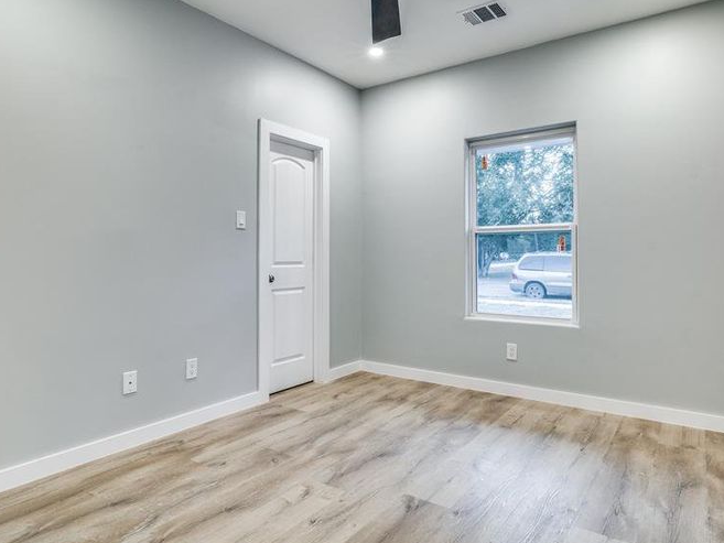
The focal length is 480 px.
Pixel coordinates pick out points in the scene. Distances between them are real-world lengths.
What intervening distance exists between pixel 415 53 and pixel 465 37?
413mm

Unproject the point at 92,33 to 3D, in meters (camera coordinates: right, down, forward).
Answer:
(-1.43, -1.27, 2.53)

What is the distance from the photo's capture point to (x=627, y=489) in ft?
7.36

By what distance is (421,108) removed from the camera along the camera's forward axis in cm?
412

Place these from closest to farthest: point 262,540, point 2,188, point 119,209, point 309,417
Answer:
1. point 262,540
2. point 2,188
3. point 119,209
4. point 309,417

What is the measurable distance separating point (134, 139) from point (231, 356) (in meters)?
1.50

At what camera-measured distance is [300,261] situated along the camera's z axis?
396 centimetres

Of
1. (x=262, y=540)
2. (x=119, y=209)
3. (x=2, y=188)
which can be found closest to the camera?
(x=262, y=540)

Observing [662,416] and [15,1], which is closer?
[15,1]

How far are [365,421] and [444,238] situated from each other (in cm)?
166

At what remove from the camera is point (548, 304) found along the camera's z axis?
3637 millimetres

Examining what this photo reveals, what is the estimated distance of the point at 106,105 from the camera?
8.49 ft

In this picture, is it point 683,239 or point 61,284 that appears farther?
point 683,239

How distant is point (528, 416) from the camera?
324cm

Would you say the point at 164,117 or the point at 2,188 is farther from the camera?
the point at 164,117

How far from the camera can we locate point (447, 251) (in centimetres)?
401

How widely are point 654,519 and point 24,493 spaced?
2.70 m

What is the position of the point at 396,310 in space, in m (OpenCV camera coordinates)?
(0.30, 0.34, 4.32)

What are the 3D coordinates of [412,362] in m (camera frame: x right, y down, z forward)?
(0.44, 0.79, 4.23)

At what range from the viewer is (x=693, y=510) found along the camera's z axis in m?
2.06

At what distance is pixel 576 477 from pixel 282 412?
184cm

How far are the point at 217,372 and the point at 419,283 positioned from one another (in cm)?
183

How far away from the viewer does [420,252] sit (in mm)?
4158
